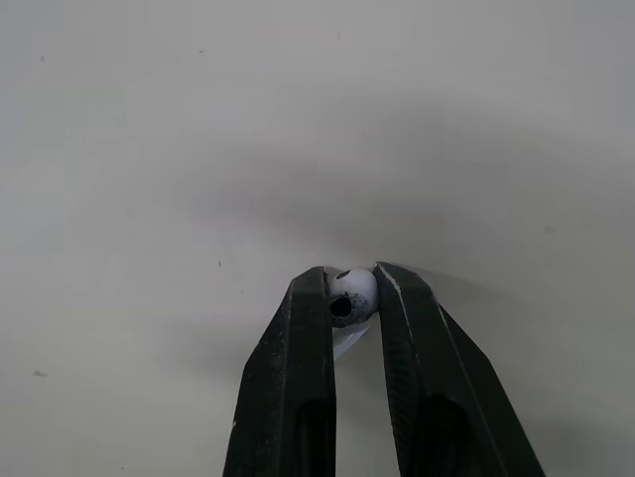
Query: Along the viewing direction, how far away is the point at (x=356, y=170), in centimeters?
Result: 10.9 cm
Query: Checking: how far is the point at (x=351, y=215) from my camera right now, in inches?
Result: 4.3 in
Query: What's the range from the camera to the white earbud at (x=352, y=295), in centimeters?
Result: 9.2 cm
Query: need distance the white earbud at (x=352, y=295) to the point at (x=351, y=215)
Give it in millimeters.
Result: 26 mm
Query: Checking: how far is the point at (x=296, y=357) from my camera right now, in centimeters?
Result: 6.4 cm
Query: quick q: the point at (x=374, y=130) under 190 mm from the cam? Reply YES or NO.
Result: YES
